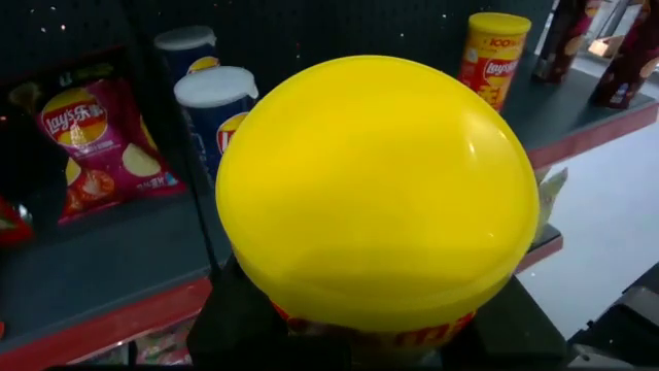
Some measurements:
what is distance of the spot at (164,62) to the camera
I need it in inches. Roughly 15.9 inches from the viewpoint.
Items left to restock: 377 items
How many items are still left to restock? 377 items
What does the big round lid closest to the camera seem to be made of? It seems to be made of smooth, shiny plastic.
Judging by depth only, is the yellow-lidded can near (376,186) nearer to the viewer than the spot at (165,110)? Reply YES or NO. YES
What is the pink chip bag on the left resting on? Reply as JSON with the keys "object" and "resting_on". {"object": "pink chip bag", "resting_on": "dark shelf"}
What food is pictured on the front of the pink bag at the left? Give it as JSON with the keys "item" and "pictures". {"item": "pink bag", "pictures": ["potato chips", "tomato"]}
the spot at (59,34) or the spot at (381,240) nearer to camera The closer one is the spot at (381,240).
